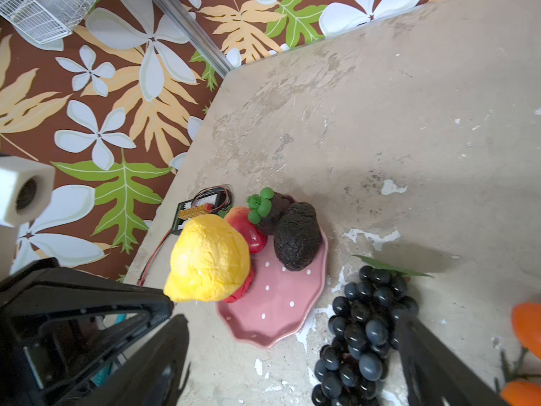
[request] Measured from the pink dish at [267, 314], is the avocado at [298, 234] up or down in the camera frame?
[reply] Up.
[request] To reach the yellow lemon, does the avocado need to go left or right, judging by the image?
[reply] Left.
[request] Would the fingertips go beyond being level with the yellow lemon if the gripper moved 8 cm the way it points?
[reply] Yes.
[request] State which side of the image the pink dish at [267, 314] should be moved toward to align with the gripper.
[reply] Right.
